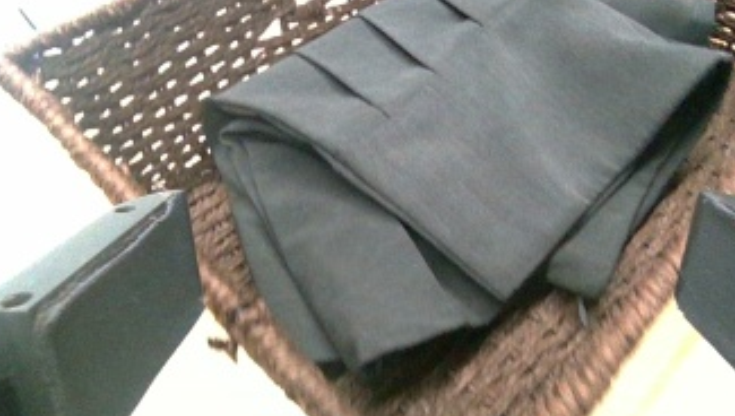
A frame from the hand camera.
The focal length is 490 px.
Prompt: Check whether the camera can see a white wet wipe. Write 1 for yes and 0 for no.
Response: 0

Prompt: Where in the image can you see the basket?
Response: (98, 114)

